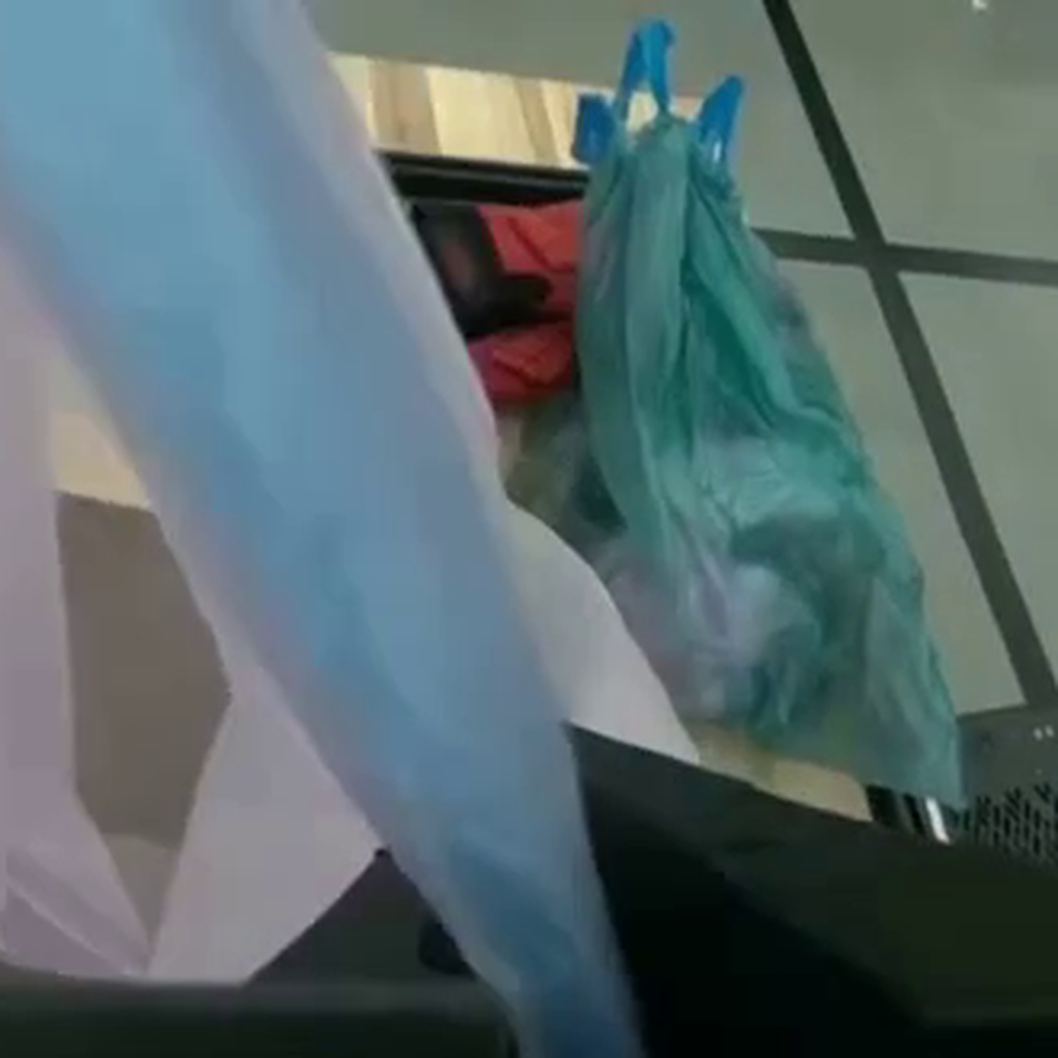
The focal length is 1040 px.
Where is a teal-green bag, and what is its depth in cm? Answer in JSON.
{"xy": [738, 482], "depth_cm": 49.5}
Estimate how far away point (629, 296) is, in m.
0.506
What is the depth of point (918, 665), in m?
0.472
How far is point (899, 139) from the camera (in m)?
2.201
